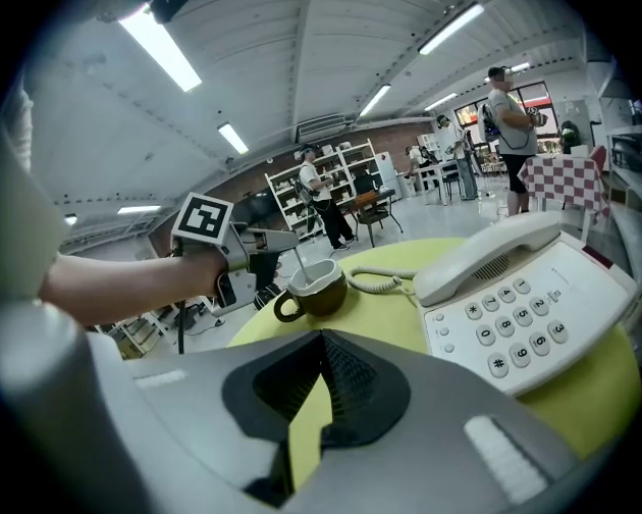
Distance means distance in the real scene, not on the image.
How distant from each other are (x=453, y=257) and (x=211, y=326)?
2.585 metres

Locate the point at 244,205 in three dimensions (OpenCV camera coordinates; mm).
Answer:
(-1990, -1327, 3629)

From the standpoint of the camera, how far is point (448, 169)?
2098 mm

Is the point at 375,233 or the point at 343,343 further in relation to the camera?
the point at 375,233

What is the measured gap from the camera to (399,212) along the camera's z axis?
9.206 feet

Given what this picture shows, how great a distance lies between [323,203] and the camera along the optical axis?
208.9 cm

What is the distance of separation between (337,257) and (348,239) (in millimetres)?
464

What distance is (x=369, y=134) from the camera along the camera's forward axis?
11.530ft

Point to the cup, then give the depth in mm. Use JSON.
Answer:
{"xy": [318, 286], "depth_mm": 220}

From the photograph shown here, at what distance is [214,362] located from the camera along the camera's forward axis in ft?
0.178

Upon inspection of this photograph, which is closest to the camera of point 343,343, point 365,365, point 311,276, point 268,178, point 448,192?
point 365,365

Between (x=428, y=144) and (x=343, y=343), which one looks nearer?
(x=343, y=343)

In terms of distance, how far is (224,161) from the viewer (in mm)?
2975

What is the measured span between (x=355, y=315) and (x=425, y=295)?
0.106m

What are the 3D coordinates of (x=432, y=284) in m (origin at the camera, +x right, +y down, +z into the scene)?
(0.117, 0.029, 0.140)

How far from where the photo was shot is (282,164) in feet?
11.772

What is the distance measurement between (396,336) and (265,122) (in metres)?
3.703

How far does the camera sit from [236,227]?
184 mm

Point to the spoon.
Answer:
(301, 263)
